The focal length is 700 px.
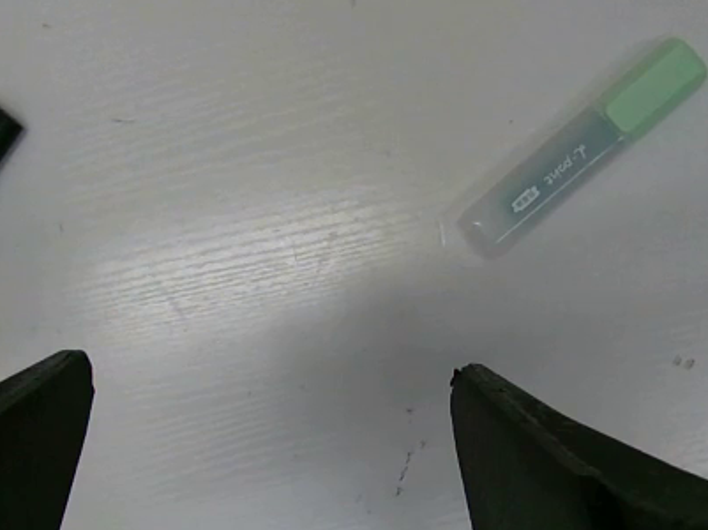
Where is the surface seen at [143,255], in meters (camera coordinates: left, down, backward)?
(0.095, -0.004, -0.308)

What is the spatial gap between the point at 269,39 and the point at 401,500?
21.2 centimetres

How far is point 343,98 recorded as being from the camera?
30.8cm

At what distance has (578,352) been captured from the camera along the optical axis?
0.999ft

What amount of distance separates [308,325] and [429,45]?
133 millimetres

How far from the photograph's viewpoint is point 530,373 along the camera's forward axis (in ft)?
1.00

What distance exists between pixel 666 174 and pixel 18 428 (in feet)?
0.92

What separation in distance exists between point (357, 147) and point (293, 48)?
5.2cm

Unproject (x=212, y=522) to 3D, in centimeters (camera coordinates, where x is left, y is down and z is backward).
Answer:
(6.4, 11.6, -30.5)

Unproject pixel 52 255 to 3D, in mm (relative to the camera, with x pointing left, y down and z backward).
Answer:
(138, -5, -308)

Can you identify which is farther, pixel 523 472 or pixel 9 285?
pixel 9 285

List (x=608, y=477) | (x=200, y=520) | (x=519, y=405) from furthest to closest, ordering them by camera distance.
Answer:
(x=200, y=520) > (x=519, y=405) > (x=608, y=477)

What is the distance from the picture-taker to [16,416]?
4.21 inches

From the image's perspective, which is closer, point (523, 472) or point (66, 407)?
point (523, 472)

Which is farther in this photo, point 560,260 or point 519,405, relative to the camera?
point 560,260

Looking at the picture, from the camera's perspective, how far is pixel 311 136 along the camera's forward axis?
308mm

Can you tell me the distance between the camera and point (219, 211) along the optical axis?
307 mm

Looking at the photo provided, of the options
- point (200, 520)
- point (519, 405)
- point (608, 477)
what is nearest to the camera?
point (608, 477)

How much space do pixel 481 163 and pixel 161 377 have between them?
0.17 m

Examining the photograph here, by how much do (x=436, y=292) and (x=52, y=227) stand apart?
177 mm

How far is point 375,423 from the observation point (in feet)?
1.00

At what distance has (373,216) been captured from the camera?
307 mm

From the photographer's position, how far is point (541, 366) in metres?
0.30
